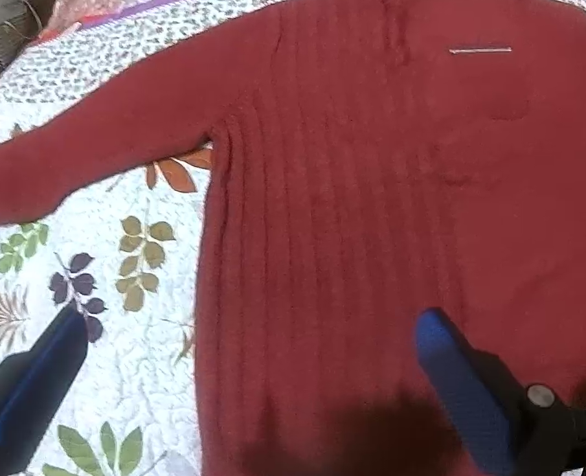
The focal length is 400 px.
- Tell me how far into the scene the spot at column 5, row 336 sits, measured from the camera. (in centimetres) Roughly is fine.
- 34 cm.
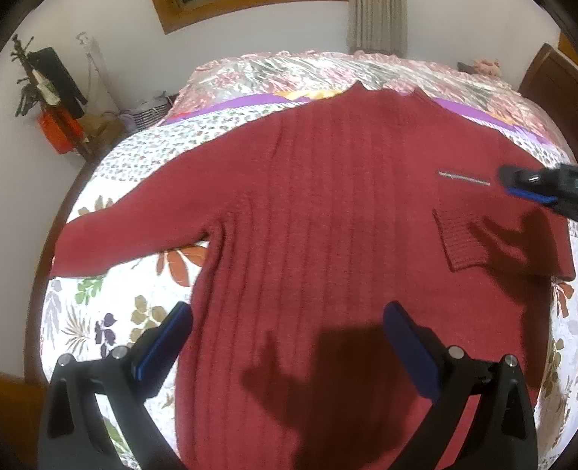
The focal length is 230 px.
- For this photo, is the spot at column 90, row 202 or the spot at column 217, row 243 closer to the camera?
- The spot at column 217, row 243.
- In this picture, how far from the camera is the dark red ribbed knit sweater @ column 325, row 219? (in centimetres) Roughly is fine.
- 26 cm.
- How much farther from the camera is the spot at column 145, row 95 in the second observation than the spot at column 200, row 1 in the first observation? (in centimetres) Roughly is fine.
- 107 cm.
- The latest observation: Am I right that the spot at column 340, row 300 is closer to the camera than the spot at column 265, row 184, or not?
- Yep.
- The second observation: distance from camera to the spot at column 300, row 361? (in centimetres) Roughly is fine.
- 20 cm.
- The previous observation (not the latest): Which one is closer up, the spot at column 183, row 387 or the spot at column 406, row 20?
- The spot at column 183, row 387.
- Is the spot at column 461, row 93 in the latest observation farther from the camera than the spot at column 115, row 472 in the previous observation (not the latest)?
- Yep.
